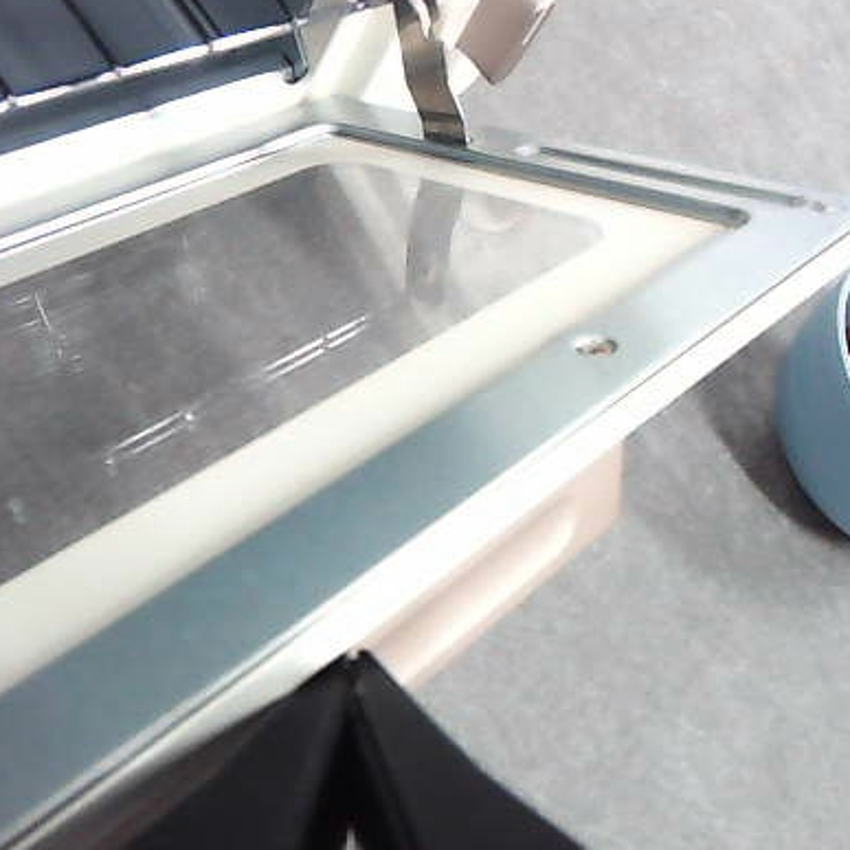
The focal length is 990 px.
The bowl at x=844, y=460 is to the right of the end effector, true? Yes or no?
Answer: Yes.
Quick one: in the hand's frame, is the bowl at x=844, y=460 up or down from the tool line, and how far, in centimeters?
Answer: down by 4.0
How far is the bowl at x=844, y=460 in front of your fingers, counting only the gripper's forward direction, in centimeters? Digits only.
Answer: 20.5
